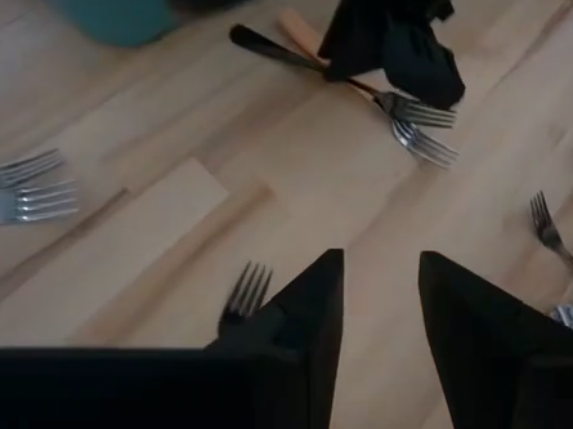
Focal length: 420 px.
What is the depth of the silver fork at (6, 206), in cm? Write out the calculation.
Physical size ≈ 2.3 cm
Endpoints: (4, 190), (8, 223)
Size in pixels = √((8 − 4)² + (223 − 190)²) = 33 px
Depth = focal length × physical size ÷ size in pixels = 420 × 2.3 ÷ 33 = 29.3 cm
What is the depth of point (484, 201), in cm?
39.6
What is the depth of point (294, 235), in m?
0.33
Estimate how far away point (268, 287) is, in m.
0.31
